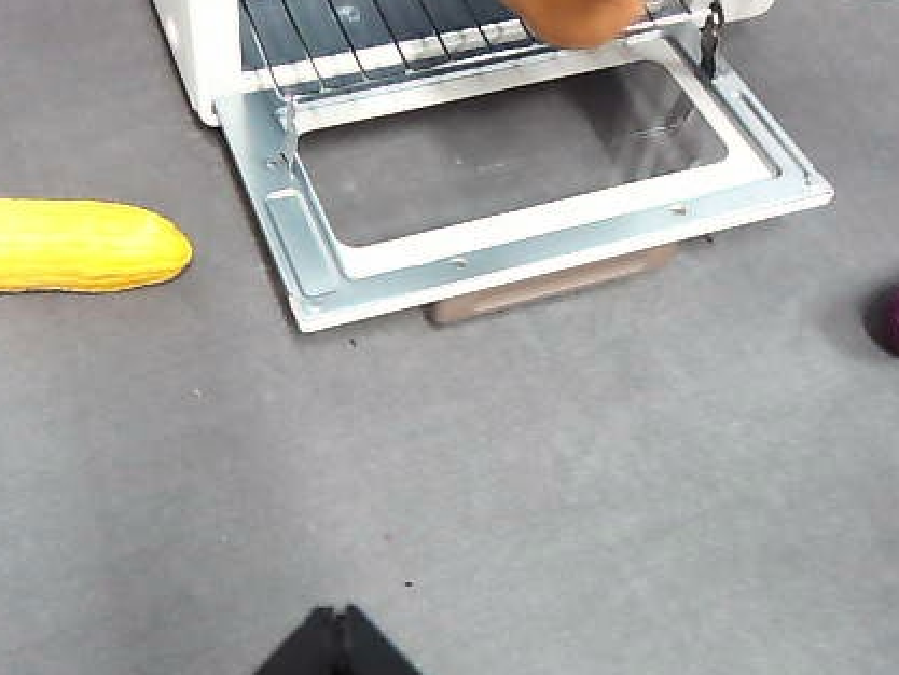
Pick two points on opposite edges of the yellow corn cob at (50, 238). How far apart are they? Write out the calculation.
True span ≈ 4.3 cm
Endpoints: (50, 201), (50, 287)
Span in the image = 287 - 201 = 86 px
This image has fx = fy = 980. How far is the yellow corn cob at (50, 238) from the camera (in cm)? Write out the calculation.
Distance from the camera = focal length * true span / span in the image = 980 * 4.3 / 86 = 49.0 cm
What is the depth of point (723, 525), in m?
0.470
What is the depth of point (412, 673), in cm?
10.6
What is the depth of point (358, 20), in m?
0.582
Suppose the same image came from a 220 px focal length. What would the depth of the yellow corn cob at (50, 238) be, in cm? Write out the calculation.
Distance from the camera = focal length * true span / span in the image = 220 * 4.3 / 86 = 11.0 cm
